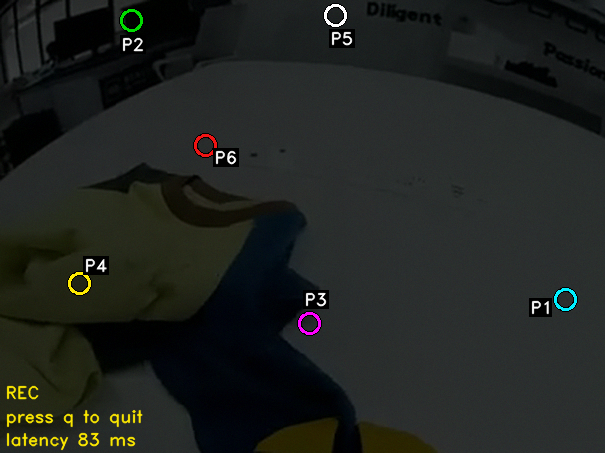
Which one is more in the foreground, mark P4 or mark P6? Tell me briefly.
The closer one is mark P4.
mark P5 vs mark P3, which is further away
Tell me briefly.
Mark P5, I'd say.
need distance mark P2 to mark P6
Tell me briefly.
357.0 centimeters or so.
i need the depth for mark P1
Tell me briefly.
The camera is 20.7 centimeters from mark P1.
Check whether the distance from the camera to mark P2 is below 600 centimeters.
yes
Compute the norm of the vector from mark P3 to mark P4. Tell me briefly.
Just about 14.0 centimeters.
